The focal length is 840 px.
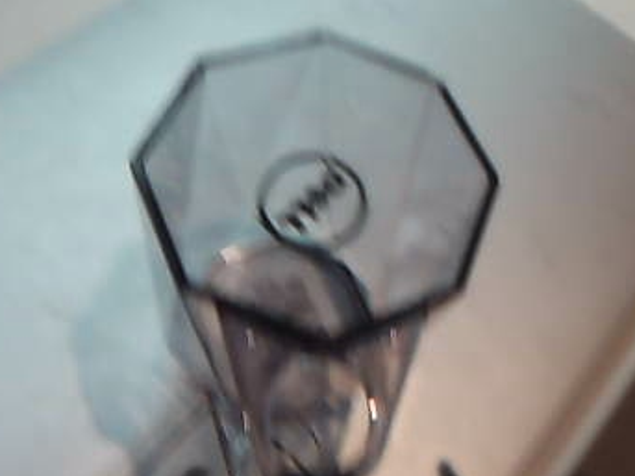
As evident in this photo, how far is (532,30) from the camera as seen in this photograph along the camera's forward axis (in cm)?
35.2

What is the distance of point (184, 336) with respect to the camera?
0.276 m

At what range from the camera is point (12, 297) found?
276 mm

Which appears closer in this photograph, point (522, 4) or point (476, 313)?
point (476, 313)

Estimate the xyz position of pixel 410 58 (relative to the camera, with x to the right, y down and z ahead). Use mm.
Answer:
(38, -73, 337)

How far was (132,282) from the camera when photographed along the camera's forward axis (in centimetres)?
28.3

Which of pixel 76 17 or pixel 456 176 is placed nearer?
pixel 456 176

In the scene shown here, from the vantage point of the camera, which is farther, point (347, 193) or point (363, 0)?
point (363, 0)

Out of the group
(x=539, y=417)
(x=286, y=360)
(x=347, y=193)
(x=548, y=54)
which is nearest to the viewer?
(x=286, y=360)

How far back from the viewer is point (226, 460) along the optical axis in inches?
10.28

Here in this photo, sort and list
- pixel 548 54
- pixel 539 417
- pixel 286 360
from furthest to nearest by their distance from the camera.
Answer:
pixel 548 54 > pixel 539 417 > pixel 286 360

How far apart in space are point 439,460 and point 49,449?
0.115 metres

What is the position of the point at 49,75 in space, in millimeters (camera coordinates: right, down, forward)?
(-97, -60, 314)

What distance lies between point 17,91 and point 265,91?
0.286 feet

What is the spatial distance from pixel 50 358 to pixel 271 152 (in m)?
0.100

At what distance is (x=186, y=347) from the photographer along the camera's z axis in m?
0.275

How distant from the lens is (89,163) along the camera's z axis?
0.300m

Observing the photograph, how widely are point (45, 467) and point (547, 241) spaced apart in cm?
18.0

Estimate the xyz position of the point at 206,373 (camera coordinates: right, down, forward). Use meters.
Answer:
(-0.034, 0.042, 0.272)

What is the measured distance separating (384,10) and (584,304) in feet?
0.483

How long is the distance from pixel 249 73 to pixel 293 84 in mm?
17

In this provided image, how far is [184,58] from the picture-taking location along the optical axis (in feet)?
1.065

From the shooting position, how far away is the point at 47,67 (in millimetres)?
316
